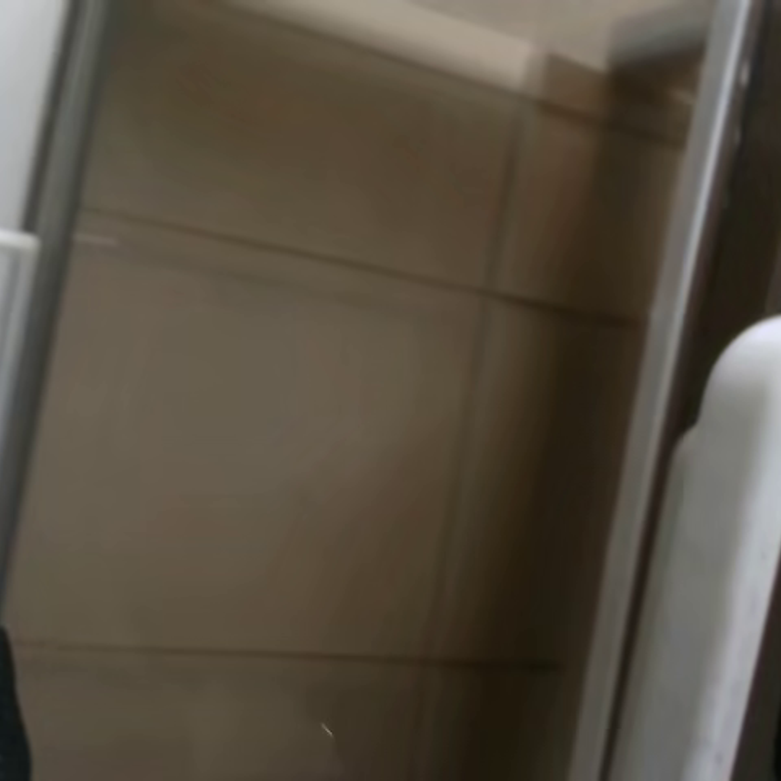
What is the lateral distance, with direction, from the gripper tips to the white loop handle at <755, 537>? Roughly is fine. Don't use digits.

right seven centimetres

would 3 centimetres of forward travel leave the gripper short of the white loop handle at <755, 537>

yes

